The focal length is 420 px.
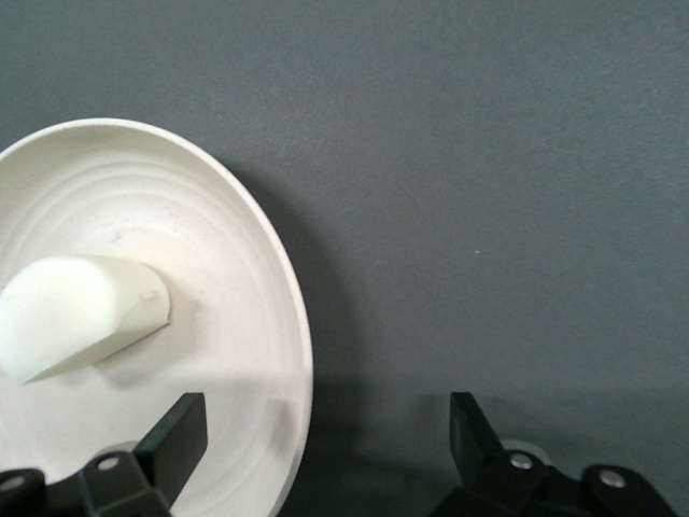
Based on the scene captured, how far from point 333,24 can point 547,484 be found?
0.594ft

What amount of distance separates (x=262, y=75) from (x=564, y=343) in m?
0.17

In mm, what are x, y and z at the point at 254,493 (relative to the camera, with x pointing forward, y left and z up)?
(157, 35, -89)

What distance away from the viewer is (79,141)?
182 mm

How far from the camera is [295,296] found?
15.2cm

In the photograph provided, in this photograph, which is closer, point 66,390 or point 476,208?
point 476,208

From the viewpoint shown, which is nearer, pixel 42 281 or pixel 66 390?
pixel 42 281

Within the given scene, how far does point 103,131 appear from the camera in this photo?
0.581ft

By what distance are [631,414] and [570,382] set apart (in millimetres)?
23

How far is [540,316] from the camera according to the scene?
0.512 ft

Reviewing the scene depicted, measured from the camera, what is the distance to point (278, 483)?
6.02 inches

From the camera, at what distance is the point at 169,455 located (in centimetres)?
12.3

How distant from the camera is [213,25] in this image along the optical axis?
0.19 meters

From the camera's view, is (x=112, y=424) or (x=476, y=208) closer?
(x=476, y=208)

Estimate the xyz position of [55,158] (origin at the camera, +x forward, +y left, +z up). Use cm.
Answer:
(18.7, 13.2, 4.6)

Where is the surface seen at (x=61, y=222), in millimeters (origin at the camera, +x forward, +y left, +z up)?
(197, 136, 18)

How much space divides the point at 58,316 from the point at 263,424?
9.0cm

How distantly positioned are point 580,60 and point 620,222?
0.06m

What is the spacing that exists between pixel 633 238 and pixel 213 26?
197mm

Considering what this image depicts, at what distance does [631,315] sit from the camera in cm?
14.9

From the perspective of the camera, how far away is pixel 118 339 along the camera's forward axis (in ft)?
0.57
